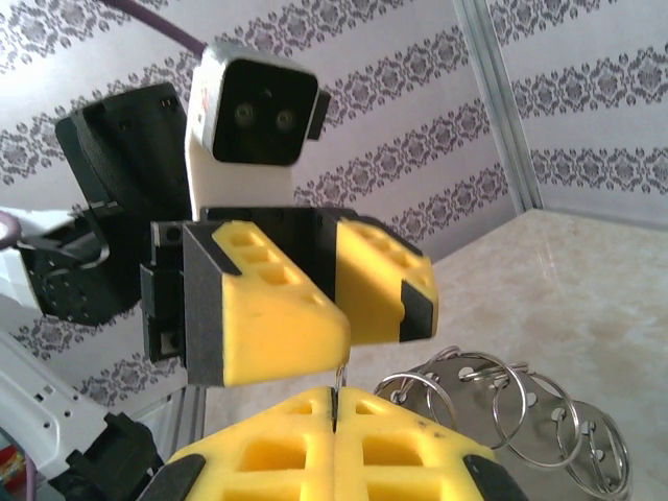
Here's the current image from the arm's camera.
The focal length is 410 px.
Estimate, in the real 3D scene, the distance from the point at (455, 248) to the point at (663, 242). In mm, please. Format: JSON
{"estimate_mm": 353}
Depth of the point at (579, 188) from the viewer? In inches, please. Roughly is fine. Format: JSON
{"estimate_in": 28}
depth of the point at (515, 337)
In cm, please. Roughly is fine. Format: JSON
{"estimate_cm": 51}
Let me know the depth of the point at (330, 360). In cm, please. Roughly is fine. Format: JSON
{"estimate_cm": 11}
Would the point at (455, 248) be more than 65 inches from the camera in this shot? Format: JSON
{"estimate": false}
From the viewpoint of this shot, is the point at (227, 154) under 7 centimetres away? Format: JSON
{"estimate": false}
